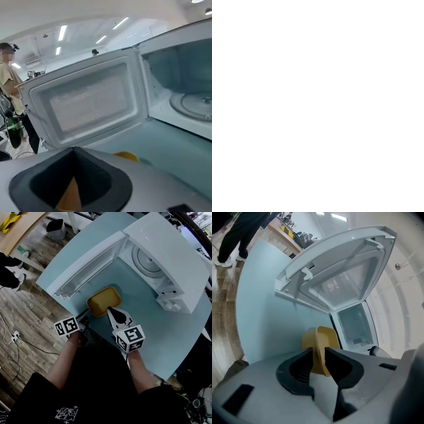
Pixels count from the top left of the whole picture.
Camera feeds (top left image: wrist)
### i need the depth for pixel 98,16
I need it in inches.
79.0 inches

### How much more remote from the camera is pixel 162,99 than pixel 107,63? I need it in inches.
4.2 inches

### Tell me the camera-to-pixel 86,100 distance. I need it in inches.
11.0 inches

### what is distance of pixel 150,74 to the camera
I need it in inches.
12.9 inches

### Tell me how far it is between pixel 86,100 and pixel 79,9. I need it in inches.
102.5 inches

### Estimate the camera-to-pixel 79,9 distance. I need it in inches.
65.9 inches

